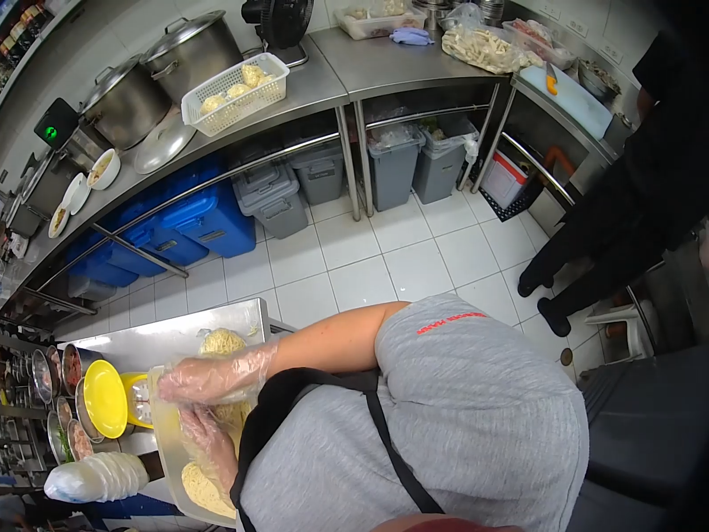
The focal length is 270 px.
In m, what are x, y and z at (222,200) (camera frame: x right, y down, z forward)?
(-0.568, -0.291, 1.064)

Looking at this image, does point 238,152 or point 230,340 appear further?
point 238,152

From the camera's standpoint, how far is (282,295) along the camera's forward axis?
1.419 metres

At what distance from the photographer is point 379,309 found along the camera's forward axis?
30.9cm

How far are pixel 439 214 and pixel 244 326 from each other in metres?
1.273

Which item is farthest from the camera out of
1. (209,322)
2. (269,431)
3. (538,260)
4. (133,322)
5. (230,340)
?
(133,322)

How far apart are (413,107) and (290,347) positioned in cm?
117.8

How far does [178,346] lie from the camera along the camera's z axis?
50.3 cm

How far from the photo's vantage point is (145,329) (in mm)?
529

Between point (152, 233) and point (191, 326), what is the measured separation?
91.0 centimetres

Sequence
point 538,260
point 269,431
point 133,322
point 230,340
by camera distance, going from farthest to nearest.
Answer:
point 133,322
point 538,260
point 230,340
point 269,431

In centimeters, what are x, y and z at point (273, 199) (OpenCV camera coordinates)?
(-34.0, -28.5, 110.5)

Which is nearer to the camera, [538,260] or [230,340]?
[230,340]

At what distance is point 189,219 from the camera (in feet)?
3.293

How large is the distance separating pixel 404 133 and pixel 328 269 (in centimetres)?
78.5

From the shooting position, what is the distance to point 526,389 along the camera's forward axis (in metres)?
0.111

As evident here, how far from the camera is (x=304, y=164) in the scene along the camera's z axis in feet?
3.770

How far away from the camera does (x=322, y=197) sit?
1.496m

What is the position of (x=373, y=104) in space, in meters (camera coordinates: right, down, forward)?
(0.103, -0.743, 1.101)

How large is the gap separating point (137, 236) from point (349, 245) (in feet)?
3.664

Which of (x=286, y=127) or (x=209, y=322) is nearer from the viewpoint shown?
(x=209, y=322)

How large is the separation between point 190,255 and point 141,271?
498mm

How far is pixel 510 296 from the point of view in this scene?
1.294 metres
